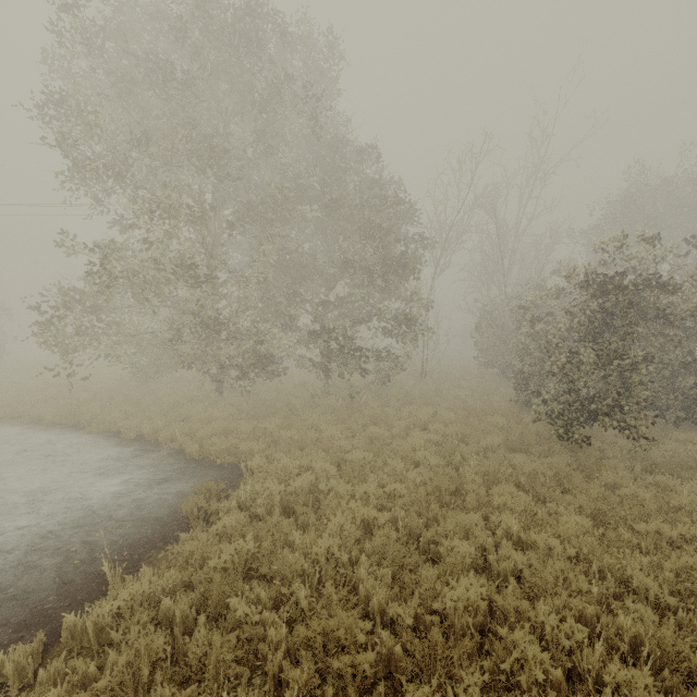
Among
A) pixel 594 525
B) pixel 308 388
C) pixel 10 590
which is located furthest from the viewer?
pixel 308 388

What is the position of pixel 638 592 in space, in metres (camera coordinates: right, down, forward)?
(3.75, 3.16, 4.50)

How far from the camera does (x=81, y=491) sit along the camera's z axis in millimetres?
7883

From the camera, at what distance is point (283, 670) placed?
11.7ft

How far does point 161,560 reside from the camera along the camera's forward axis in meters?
5.49

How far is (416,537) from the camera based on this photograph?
5844 millimetres

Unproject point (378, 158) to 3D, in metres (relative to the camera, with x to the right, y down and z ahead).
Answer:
(1.13, -7.17, 13.16)

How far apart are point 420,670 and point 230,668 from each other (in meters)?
2.00

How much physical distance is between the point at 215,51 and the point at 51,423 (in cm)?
1328

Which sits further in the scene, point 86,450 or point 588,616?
point 86,450

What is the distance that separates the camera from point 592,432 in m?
10.6

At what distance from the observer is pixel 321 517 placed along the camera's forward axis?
6379 mm

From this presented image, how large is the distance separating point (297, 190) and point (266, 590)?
536 inches

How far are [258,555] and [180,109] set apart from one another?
44.3 ft

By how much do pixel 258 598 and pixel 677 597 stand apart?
532 centimetres

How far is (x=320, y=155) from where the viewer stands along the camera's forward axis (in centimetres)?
1355

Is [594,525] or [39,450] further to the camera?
[39,450]

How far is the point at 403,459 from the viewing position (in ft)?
29.1

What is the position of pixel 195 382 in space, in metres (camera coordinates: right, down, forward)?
(-7.94, 1.78, 18.08)

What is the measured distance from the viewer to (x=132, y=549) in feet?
18.9

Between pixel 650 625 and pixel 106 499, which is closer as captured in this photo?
pixel 650 625

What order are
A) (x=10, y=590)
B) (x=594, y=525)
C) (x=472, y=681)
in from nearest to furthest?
1. (x=472, y=681)
2. (x=10, y=590)
3. (x=594, y=525)

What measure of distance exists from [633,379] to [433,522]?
627 cm
